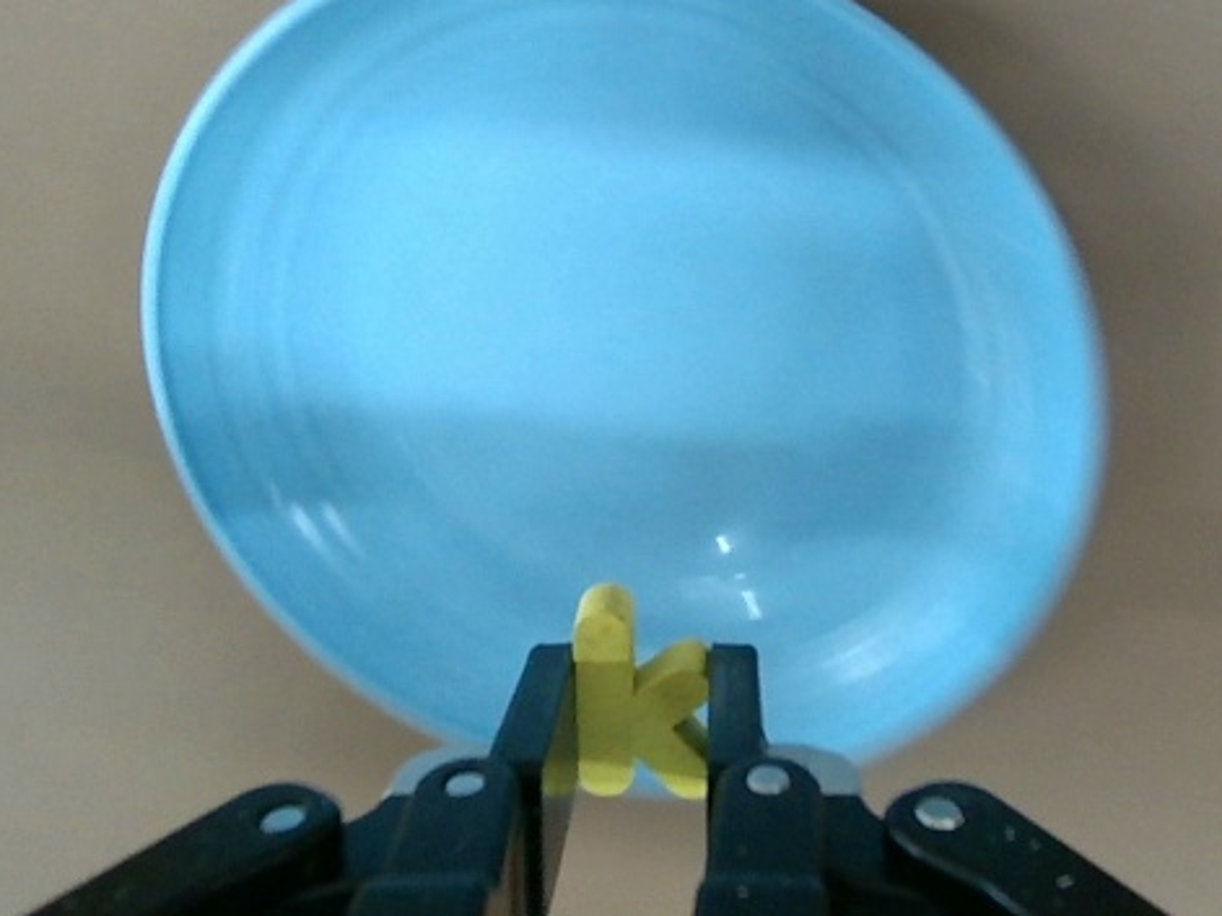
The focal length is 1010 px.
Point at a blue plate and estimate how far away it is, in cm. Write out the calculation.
Position in the image: (582, 258)
Edge pixels: (144, 315), (1096, 353)
Size in pixels = √((1096 − 144)² + (353 − 315)²) = 953 px
True size ≈ 18.9 cm
Depth = focal length × true size / size in pixels = 1010 × 18.9 / 953 = 20.0 cm
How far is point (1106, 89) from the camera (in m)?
0.187
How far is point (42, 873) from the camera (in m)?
0.332
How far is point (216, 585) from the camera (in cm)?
27.0
